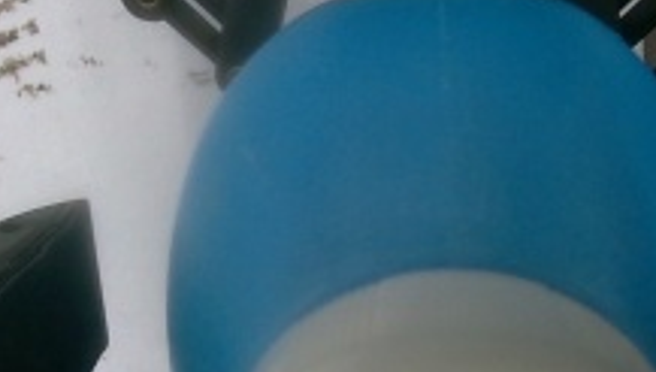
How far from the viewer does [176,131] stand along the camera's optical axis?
0.260 m

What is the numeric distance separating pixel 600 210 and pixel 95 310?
0.070 metres

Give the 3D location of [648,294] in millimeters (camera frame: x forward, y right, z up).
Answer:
(75, 37, -13)

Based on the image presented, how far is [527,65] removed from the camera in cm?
7.8

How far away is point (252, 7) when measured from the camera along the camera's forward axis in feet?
0.406

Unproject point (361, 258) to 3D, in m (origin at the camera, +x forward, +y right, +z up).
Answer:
(0.071, 0.004, -0.008)

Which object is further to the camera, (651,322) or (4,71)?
(4,71)

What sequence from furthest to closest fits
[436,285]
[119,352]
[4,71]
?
1. [119,352]
2. [4,71]
3. [436,285]

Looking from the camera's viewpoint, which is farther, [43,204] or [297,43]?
[43,204]

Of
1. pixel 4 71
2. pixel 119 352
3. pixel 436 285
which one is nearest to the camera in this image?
pixel 436 285

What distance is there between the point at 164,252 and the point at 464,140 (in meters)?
0.218

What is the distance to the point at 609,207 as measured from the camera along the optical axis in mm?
75

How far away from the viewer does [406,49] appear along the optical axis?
79mm

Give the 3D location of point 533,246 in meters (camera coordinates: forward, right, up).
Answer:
(0.071, 0.022, -0.007)

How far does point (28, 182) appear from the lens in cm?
27.2

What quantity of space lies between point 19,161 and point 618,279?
254 mm

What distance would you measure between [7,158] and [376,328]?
0.827ft

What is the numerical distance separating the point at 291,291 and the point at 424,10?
0.123 feet

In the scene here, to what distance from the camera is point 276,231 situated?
0.076 meters

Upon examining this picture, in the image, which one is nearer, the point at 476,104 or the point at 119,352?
the point at 476,104

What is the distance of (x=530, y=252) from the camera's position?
7.1 cm

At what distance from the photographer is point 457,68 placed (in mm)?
77
